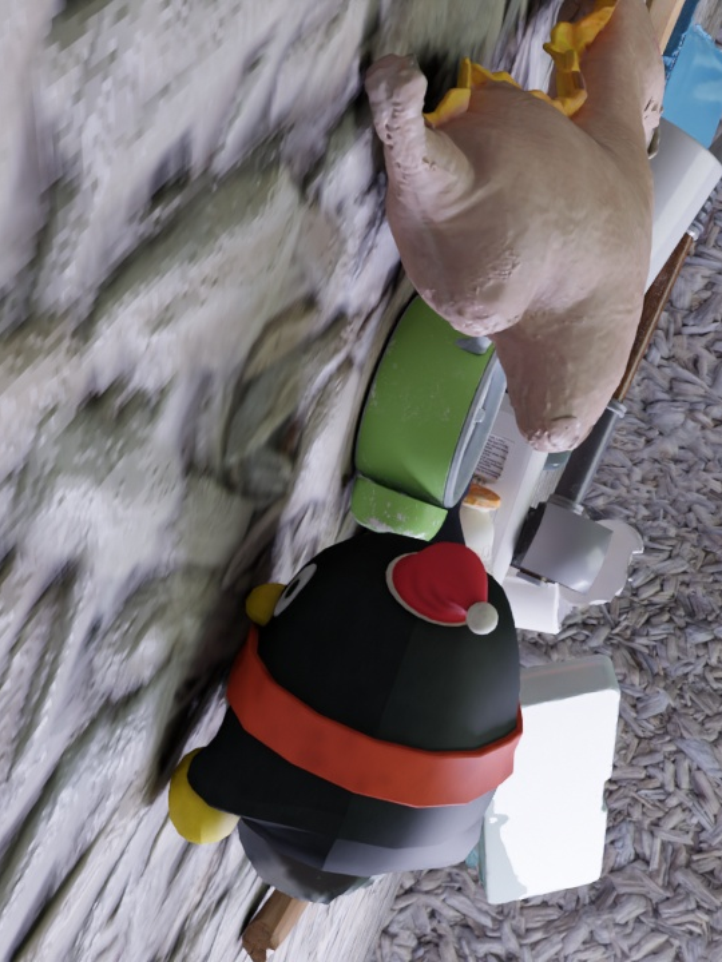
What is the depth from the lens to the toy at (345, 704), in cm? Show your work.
Edges: (173, 777), (511, 775)
Real span parallel to the image plane ~ 10.8 cm
Apparent span = sqrt((511 - 173)**2 + (777 - 775)**2) = 338 px
Focal length ~ 1230 px
Distance from the camera = focal length * real span / apparent span = 1230 * 10.8 / 338 = 39.3 cm
